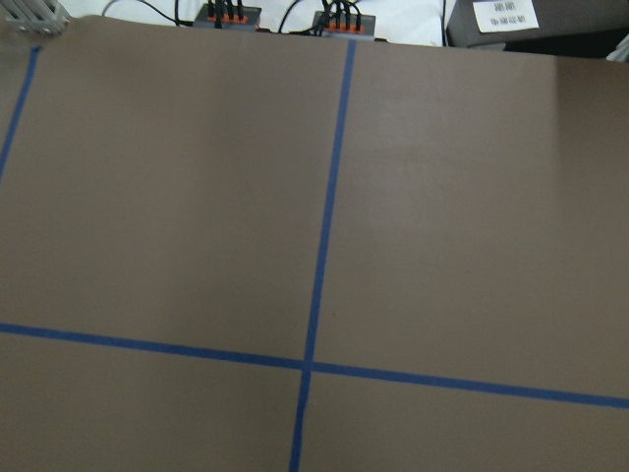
depth order point (372, 337) vs point (307, 84) - farther:
Point (307, 84)
depth to point (149, 255):
512 mm
lens-to-point (448, 391) distance:
466 mm
camera-to-point (492, 282) distance:
492 mm
